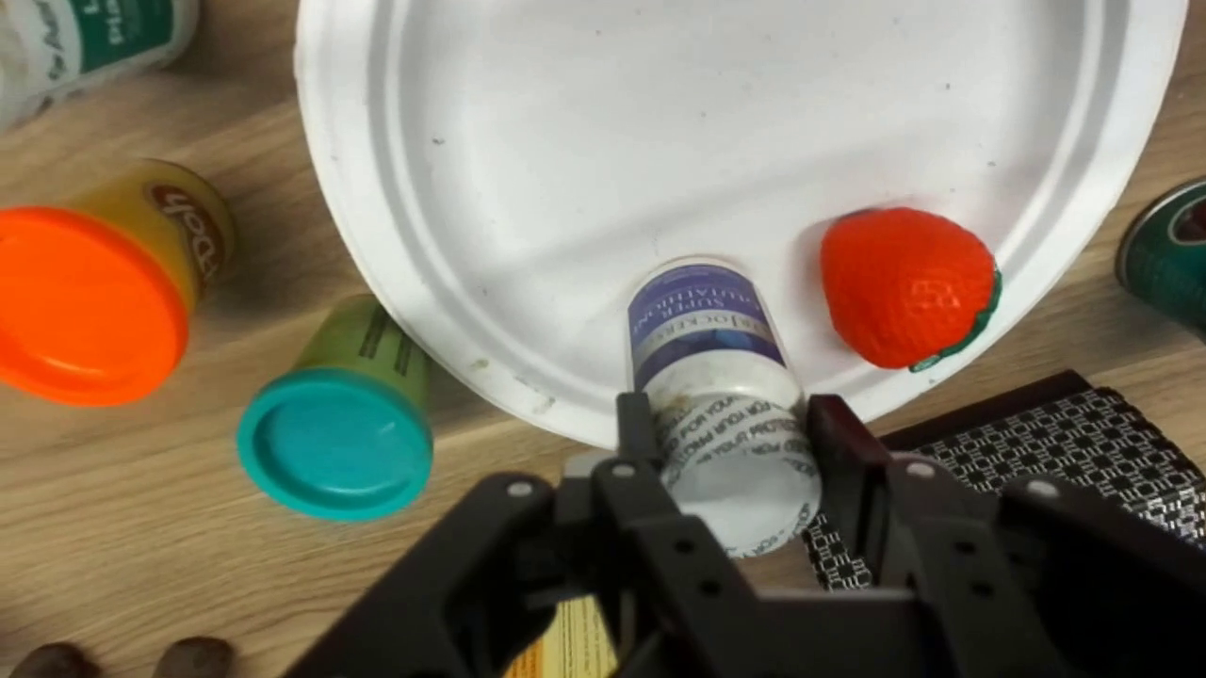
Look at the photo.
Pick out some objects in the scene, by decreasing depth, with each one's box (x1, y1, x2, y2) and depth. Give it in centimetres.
- black patterned box: [803, 373, 1206, 589], 22.4 cm
- white oval plate: [297, 0, 1186, 447], 19.6 cm
- green can: [237, 295, 432, 520], 18.5 cm
- red plastic strawberry: [821, 208, 1001, 371], 18.3 cm
- orange lid Play-Doh container: [0, 161, 234, 406], 15.9 cm

